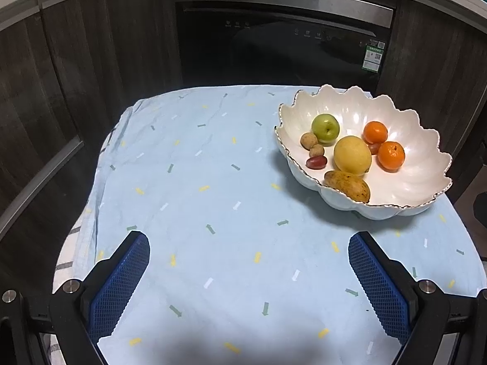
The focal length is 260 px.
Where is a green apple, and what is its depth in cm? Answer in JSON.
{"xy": [324, 124], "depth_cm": 39.0}
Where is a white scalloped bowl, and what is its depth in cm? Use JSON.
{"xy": [407, 192], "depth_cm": 33.0}
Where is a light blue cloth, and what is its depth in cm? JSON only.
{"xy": [193, 171], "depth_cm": 36.9}
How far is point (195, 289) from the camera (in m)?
0.243
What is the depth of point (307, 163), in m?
0.366
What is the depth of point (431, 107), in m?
0.555
